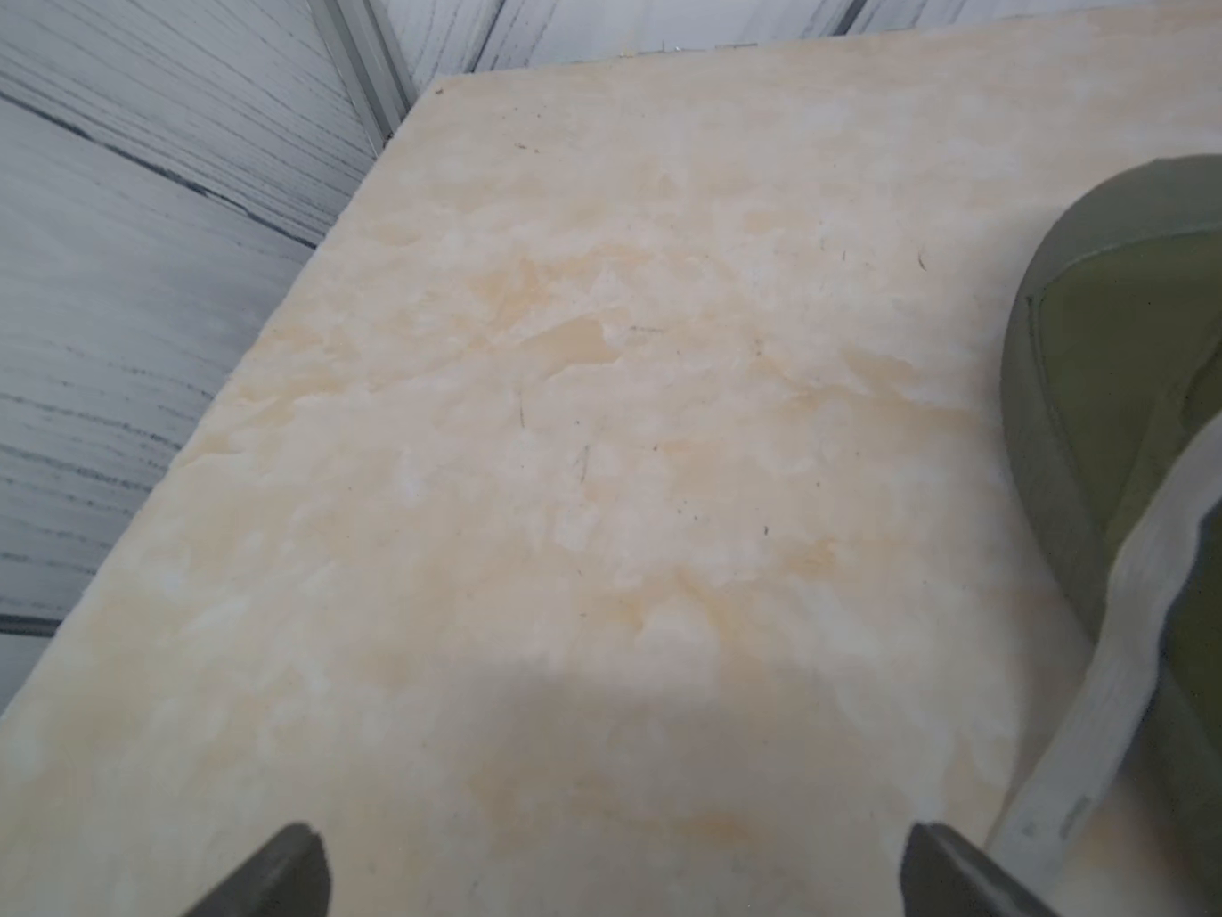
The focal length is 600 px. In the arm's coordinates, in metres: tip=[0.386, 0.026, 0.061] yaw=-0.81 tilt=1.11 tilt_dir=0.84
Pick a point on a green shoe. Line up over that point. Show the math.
Green shoe: pixel (1096, 370)
Spot straight below the gripper: (630, 885)
Error right in the picture ≈ 0.126 m
Error up in the picture ≈ 0.100 m
Picture right, in the arm's axes = (cos(yaw), sin(yaw)) = (cos(-0.81), sin(-0.81)) = (0.689, -0.724)
Picture up, in the arm's axes = (-sin(yaw), cos(yaw)) = (0.724, 0.689)
Move = error right × picture right + error up × picture up = 0.126 × (0.689, -0.724) + 0.100 × (0.724, 0.689) = (0.159, -0.022) m
Target = tip + move = (0.386, 0.026) + (0.159, -0.022) = (0.545, 0.004) m
Distance to move = √(0.159² + (-0.022)²) = 0.161 m
Lined up to begin with (within 0.02 m)? 0.161 ≥ 0.02, so no
